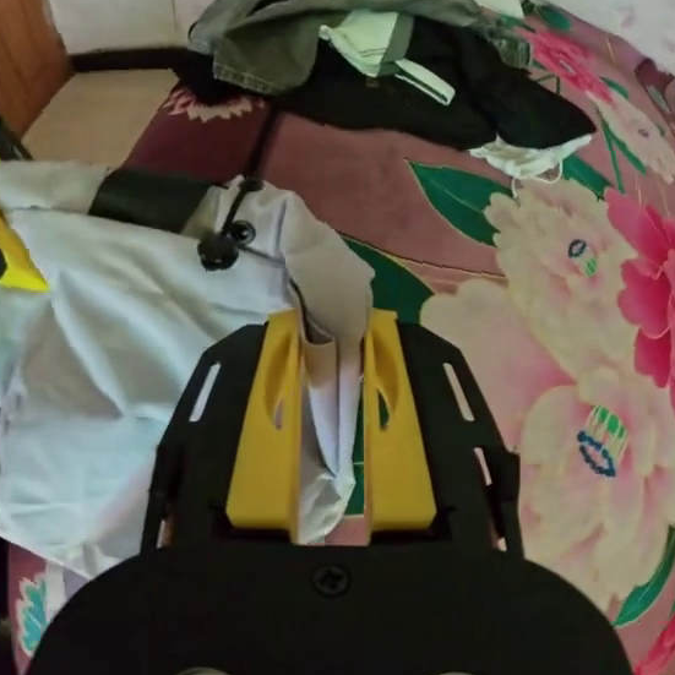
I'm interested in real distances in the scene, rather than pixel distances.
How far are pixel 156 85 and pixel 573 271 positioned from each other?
2539 mm

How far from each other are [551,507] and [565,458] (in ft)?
0.26

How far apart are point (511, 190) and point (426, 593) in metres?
0.72

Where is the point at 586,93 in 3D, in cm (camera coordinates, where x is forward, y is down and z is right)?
(84.4, -86.3, 92.2)

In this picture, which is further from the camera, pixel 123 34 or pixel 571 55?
pixel 123 34

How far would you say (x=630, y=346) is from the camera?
54.1cm

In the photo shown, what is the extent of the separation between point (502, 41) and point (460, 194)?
1.969 ft

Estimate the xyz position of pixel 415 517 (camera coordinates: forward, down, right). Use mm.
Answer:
(62, 36, 16)

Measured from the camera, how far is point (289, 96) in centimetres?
54.1

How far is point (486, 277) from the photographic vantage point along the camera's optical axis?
1.696 feet

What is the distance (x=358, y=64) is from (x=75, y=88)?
2532mm

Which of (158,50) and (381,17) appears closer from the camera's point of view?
(381,17)

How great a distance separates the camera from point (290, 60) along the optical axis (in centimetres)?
51.3

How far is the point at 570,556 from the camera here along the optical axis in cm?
41.0

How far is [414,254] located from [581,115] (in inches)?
23.09

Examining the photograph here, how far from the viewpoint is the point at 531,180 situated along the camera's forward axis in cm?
61.2

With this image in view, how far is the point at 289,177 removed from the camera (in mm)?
503

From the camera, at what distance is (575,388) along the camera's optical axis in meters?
0.49

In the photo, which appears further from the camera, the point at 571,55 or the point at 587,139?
the point at 571,55

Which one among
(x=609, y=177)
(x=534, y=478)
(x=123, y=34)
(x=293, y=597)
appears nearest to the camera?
(x=293, y=597)

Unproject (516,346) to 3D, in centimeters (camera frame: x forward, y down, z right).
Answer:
(49.2, 1.6, 27.9)

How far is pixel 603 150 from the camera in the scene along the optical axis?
2.403 feet

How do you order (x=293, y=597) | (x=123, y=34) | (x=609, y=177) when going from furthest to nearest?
(x=123, y=34)
(x=609, y=177)
(x=293, y=597)
